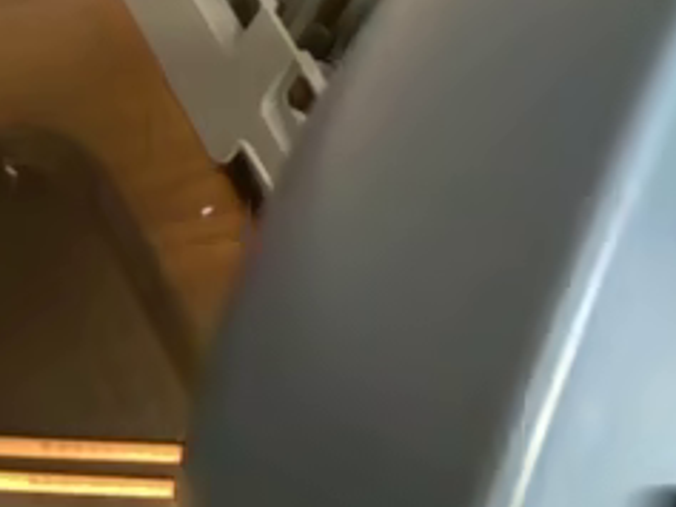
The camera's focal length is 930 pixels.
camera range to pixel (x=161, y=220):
48.4 cm.
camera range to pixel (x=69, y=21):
51.9 cm.
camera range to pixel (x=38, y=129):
47.6 cm.
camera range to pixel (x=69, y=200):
46.2 cm.
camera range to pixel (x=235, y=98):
48.6 cm.
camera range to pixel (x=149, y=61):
53.0 cm.
